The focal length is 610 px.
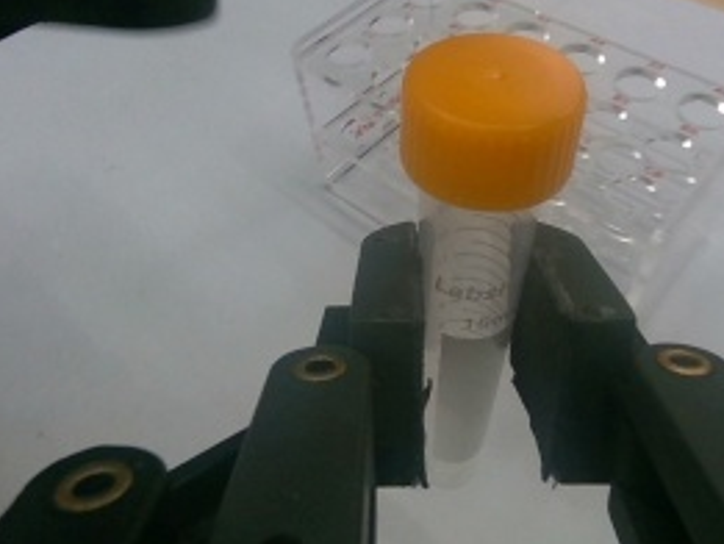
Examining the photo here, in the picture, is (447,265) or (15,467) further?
(15,467)

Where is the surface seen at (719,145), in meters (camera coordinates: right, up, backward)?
(0.112, 0.040, -0.178)

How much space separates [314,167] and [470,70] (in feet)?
0.769

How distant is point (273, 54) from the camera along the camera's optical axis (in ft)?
1.168

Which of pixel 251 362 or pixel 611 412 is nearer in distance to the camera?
pixel 611 412

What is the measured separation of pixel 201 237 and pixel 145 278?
0.097ft

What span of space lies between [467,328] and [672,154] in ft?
0.428

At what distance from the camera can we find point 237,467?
59 mm

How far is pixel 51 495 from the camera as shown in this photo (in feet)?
0.194

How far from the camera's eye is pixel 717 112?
188 millimetres

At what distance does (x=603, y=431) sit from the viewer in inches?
3.02

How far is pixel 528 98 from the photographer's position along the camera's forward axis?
0.064 m

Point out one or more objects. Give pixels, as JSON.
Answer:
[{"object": "clear plastic tube", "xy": [475, 323]}]

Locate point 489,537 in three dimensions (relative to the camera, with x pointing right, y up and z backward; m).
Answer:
(0.041, -0.085, -0.189)

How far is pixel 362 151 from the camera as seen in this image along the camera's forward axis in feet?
0.937

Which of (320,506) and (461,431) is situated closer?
(320,506)

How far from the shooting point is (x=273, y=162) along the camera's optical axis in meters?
0.303

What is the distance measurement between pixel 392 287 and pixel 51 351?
0.706 ft
